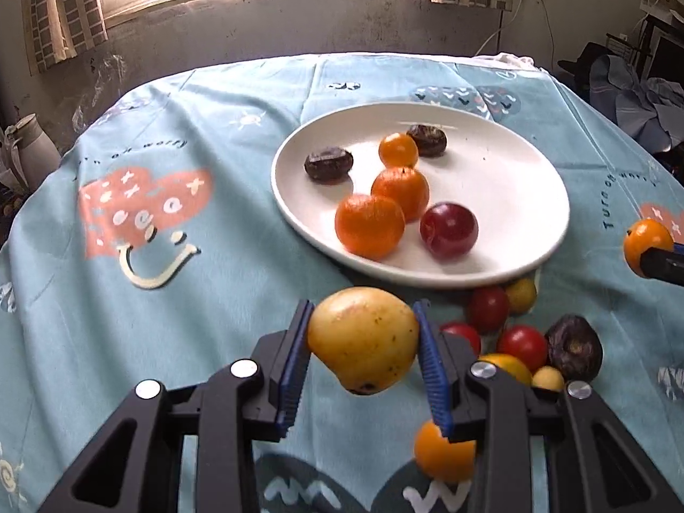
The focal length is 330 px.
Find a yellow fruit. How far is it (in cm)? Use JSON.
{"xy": [363, 339], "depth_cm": 9.6}
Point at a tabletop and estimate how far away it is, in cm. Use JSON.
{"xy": [95, 339], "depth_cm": 15.9}
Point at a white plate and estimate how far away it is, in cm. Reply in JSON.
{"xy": [523, 152], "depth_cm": 30.7}
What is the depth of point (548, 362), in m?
0.16
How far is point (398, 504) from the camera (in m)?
0.12
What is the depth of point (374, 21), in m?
0.94
